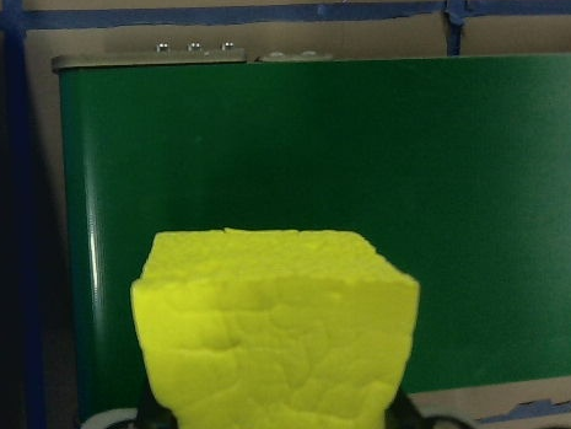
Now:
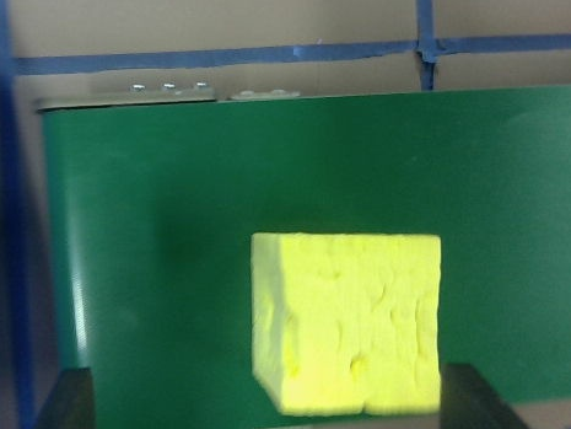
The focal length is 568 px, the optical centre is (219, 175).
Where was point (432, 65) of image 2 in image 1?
[459, 27]
